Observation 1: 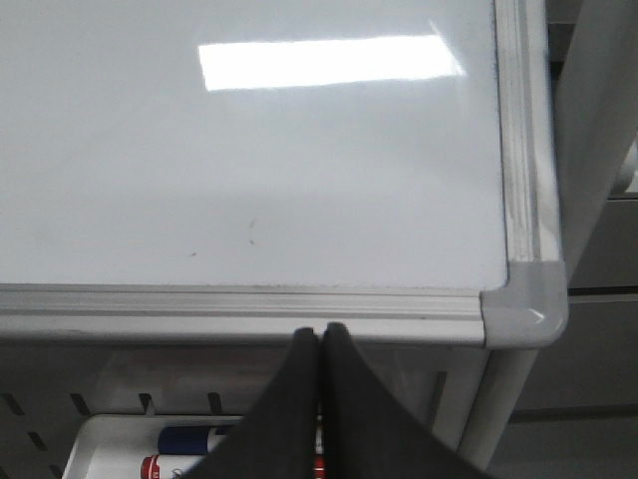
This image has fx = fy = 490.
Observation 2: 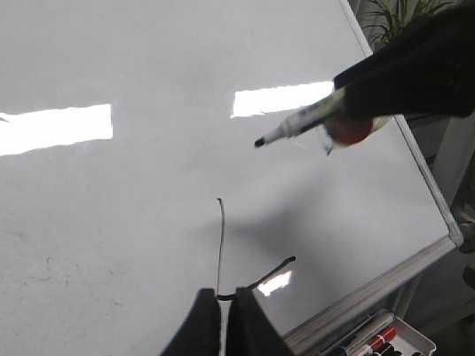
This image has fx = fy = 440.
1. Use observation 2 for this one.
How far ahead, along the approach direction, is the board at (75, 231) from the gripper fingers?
142 mm
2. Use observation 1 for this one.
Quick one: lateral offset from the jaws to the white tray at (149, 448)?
104 mm left
